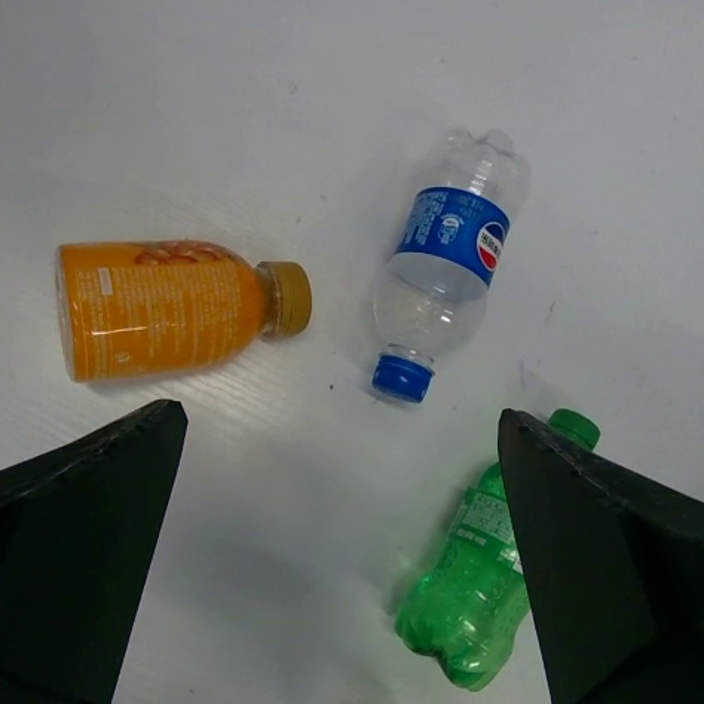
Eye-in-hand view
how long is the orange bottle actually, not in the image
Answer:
In the real world, the longest dimension of the orange bottle is about 11.6 cm.
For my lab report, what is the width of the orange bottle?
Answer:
A gripper closing on the orange bottle needs an opening of about 5.8 cm.
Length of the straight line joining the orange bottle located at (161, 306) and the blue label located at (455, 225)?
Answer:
The orange bottle located at (161, 306) and the blue label located at (455, 225) are 15.4 cm apart.
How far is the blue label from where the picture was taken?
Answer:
The blue label lies at roughly 30.7 cm from the camera.
